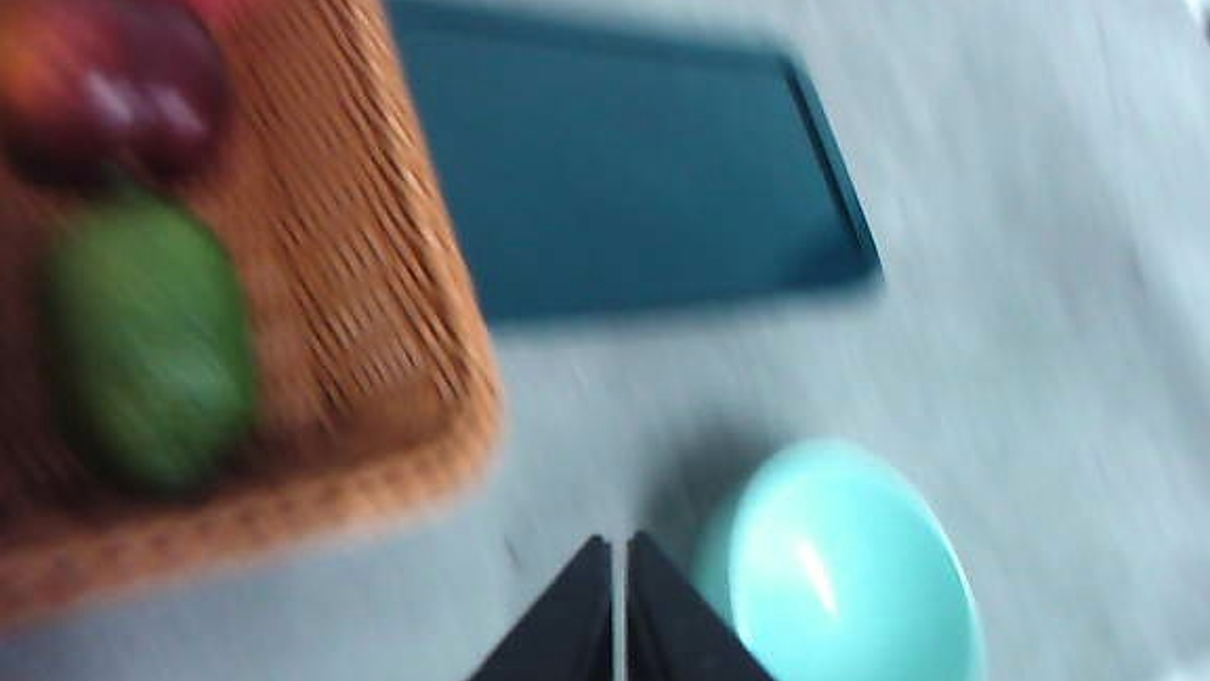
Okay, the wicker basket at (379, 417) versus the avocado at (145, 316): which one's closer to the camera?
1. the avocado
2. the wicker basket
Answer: 1
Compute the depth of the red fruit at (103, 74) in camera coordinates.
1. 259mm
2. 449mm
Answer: 1
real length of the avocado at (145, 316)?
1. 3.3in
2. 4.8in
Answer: 1
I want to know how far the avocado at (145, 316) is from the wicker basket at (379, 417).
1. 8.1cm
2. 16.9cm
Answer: 1
